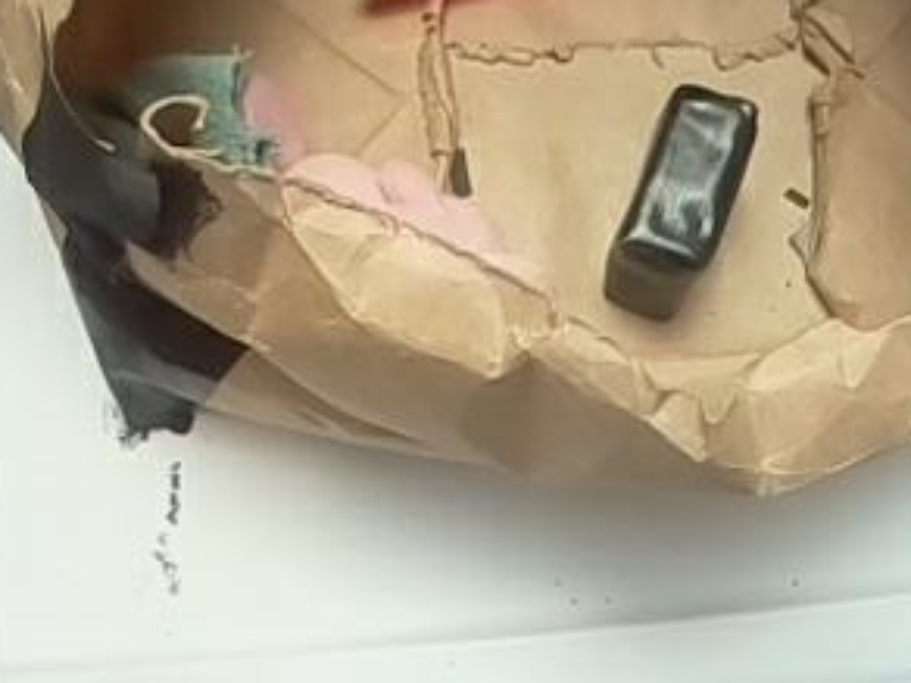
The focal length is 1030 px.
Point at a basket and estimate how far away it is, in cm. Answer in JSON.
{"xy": [494, 353], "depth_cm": 16.5}
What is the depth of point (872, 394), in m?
0.168
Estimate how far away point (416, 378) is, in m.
0.174
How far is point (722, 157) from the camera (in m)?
0.246
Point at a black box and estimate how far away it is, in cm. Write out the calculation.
Location: (681, 198)
Opposite edges: (639, 312), (723, 94)
Span in the image = sqrt((723 - 639)^2 + (312 - 94)^2) = 234 px
Real span ≈ 5.7 cm
Distance = focal length * real span / span in the image = 1030 * 5.7 / 234 = 25.1 cm
